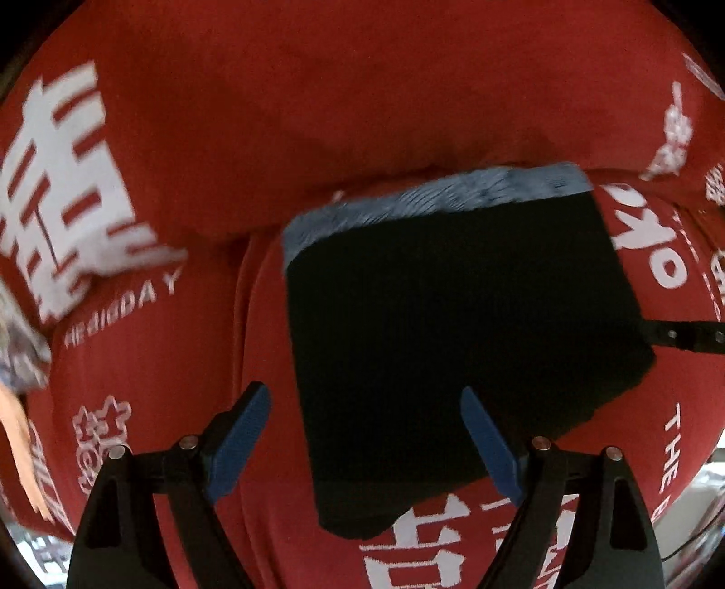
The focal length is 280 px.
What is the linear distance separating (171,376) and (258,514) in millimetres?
167

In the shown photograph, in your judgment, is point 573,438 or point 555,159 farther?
point 555,159

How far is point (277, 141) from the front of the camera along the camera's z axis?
20.3 centimetres

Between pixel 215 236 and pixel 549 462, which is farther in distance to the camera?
pixel 215 236

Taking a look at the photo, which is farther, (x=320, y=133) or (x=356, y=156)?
(x=356, y=156)

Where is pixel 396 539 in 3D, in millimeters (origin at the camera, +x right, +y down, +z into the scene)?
(25, 183, 166)

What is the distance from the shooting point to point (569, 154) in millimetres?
229

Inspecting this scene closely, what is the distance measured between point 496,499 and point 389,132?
1.055 ft

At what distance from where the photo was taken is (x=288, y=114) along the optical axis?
0.598 ft

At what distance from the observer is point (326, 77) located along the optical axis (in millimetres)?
160

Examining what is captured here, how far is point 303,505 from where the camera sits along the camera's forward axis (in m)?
0.189

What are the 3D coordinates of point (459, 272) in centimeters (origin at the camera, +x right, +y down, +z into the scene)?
(6.8, -2.6, 19.1)

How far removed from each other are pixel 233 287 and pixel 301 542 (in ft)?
0.889

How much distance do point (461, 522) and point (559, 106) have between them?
389 millimetres

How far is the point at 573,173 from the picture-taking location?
0.560ft

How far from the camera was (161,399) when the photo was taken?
23.2cm

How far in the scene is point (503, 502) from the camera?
0.535 feet

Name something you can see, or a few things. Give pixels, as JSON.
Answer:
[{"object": "pants", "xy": [453, 340]}, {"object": "blue-grey patterned band", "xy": [434, 199]}]
